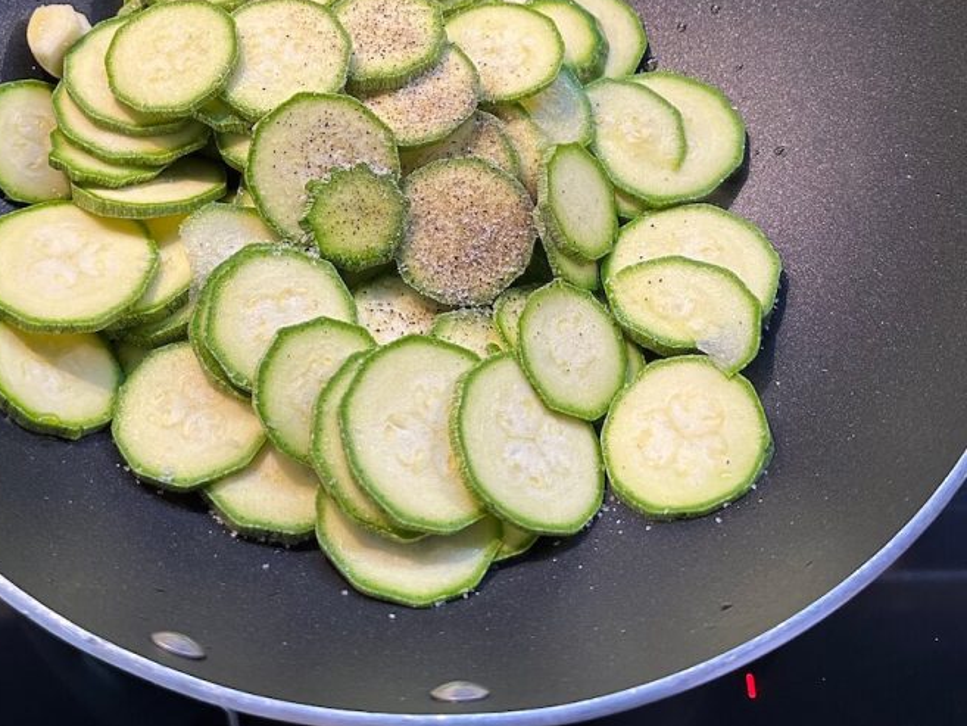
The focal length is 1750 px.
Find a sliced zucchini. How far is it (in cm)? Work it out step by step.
Location: (409, 433)
Edges: (396, 340), (424, 530)
Span in the image = sqrt((424 - 396)**2 + (530 - 340)**2) = 192 px
Actual span ~ 4.8 cm
Distance = focal length * actual span / span in the image = 1750 * 4.8 / 192 = 43.8 cm
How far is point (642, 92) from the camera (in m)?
0.517
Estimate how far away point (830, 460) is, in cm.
45.4
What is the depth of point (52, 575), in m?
0.421
